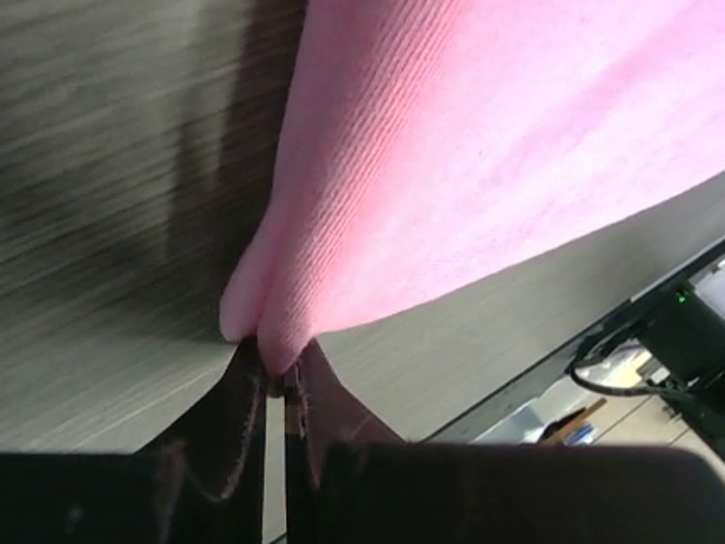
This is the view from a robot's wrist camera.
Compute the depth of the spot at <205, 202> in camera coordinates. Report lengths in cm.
10.2

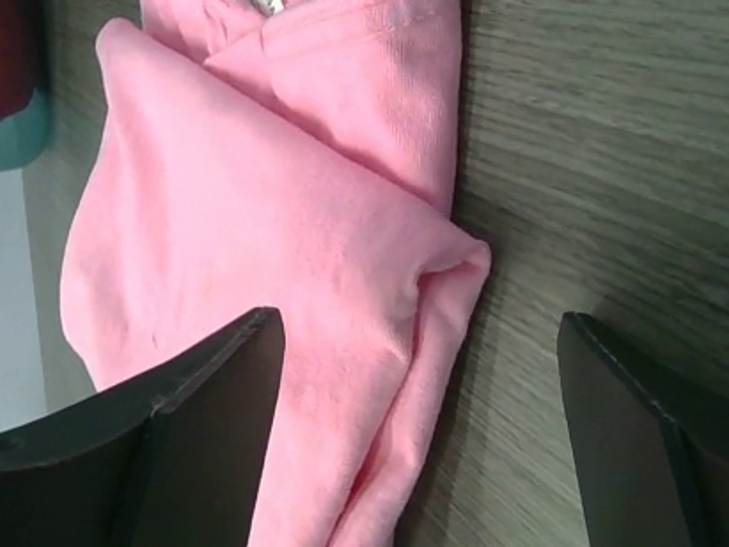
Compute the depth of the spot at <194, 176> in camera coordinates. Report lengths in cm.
24.3

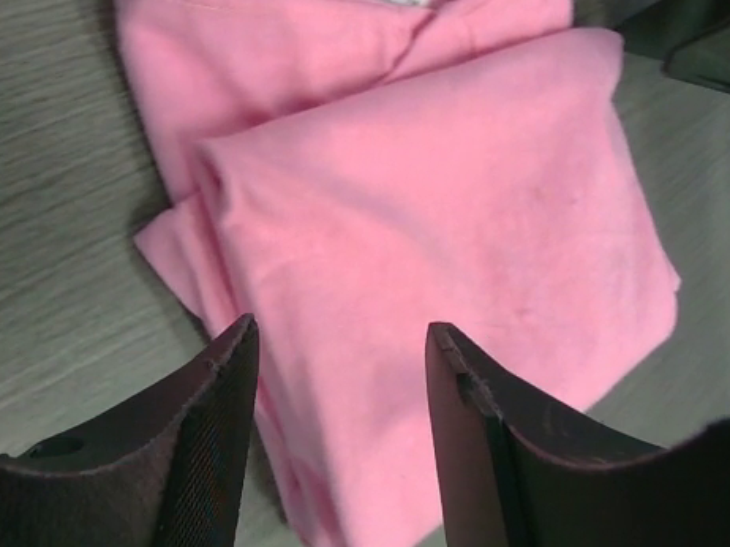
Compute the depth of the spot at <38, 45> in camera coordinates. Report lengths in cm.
17.5

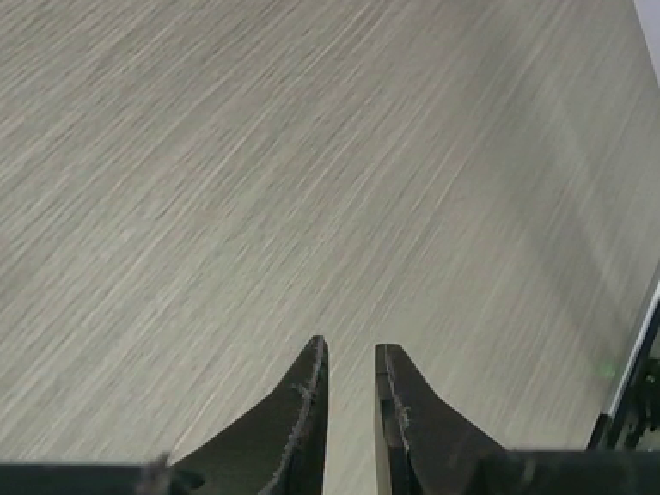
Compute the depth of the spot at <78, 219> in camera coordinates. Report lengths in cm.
25.9

